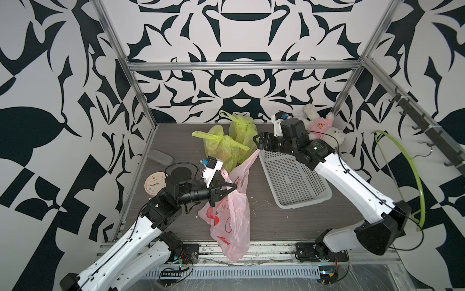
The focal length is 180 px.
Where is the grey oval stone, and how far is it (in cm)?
(165, 160), 100.8 cm
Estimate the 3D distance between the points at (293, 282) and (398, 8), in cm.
116.4
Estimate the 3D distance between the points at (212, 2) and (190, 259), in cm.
104.2
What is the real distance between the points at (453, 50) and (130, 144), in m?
1.342
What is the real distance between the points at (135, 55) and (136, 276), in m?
0.928
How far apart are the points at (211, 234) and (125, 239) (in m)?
0.359
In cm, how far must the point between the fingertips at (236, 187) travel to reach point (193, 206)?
15.7
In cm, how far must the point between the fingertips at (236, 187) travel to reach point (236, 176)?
18.4
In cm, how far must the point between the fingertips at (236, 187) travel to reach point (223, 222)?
18.7
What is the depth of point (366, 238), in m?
0.450
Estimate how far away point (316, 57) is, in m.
0.941
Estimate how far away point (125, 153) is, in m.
0.960
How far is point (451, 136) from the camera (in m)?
0.567
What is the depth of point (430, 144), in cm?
58.5
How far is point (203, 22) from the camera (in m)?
0.807
